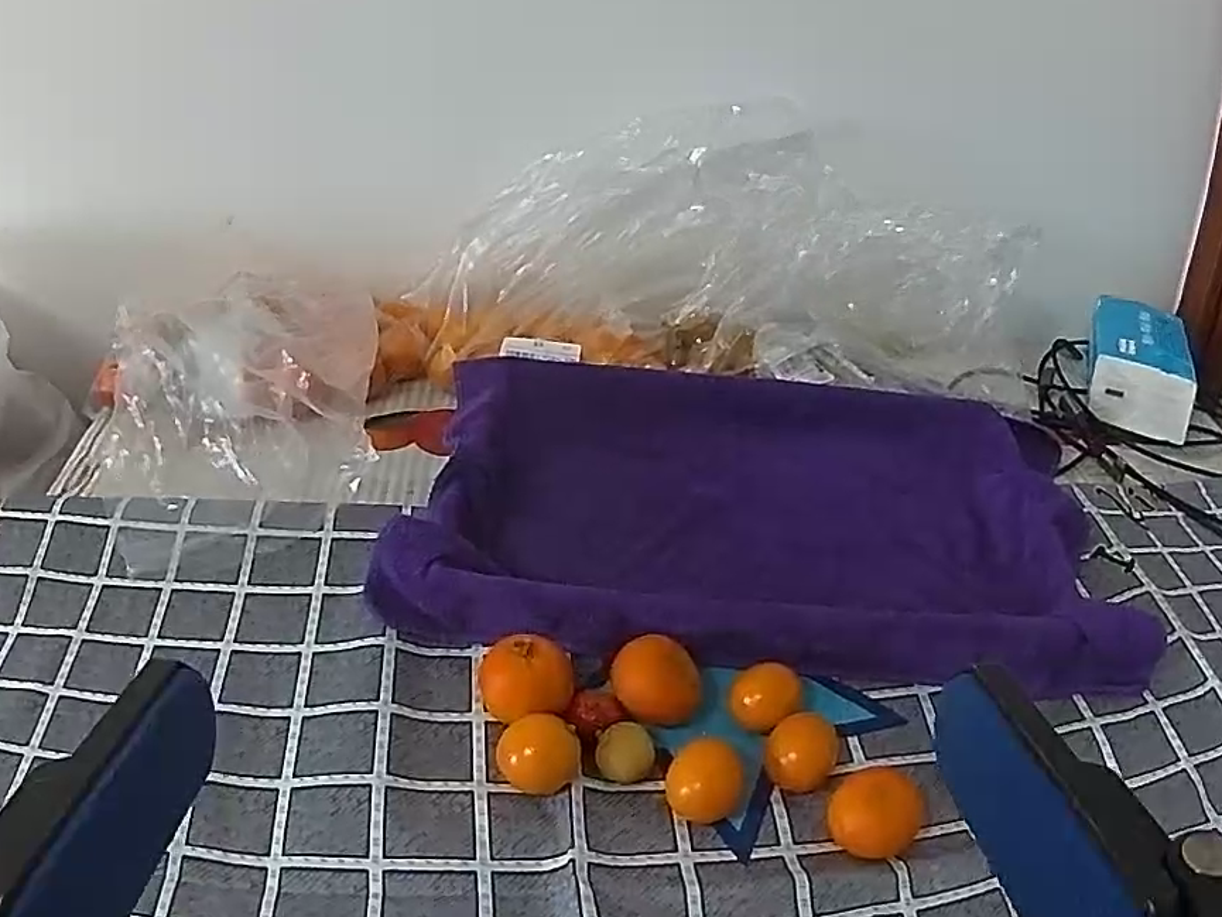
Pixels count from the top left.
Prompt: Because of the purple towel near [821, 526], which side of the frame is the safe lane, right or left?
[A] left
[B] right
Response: A

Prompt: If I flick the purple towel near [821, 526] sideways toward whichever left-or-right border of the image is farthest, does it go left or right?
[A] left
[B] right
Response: A

